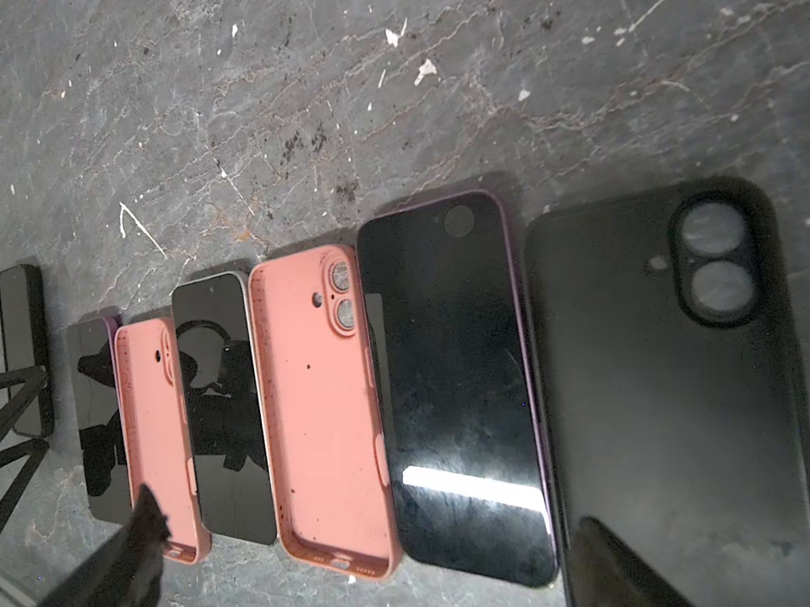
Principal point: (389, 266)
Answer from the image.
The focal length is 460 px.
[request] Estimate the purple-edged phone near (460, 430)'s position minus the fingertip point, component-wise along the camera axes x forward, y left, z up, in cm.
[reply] (10.1, -4.1, -1.1)
